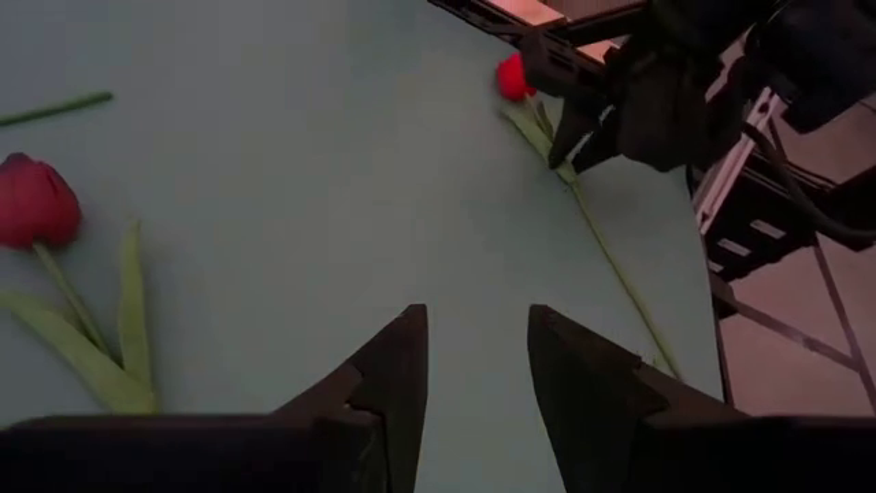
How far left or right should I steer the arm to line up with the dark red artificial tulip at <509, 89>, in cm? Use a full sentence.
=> The left/right gap between the gripper fingers and the dark red artificial tulip at <509, 89> measures 5.3 centimeters to the right.
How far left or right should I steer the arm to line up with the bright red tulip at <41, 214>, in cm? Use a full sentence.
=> The left/right gap between the gripper fingers and the bright red tulip at <41, 214> measures 19.8 centimeters to the left.
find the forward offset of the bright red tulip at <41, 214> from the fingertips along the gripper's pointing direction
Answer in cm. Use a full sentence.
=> Looking down the gripper's axis, the fingertips are behind the bright red tulip at <41, 214> by 10.2 centimeters.
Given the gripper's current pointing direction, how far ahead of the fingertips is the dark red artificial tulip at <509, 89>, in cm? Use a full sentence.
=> Ignoring sideways offset, the dark red artificial tulip at <509, 89> is ahead of the fingertips along the gripper's axis by 34.8 centimeters.
